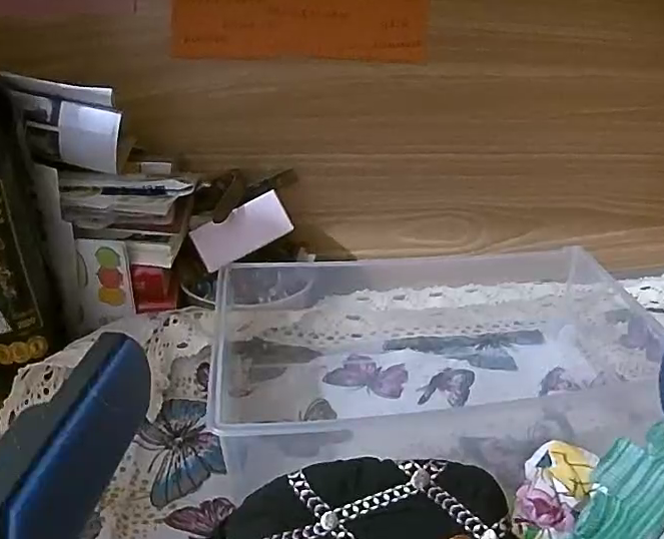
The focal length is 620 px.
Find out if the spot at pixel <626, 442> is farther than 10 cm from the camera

yes

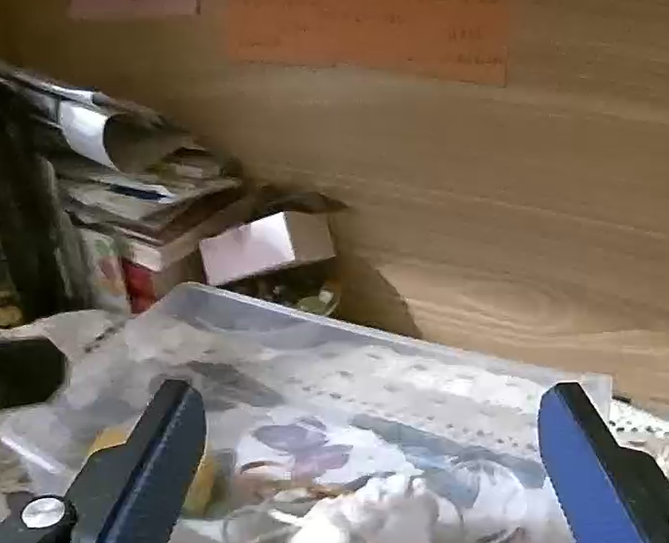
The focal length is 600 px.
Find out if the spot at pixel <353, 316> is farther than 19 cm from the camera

yes

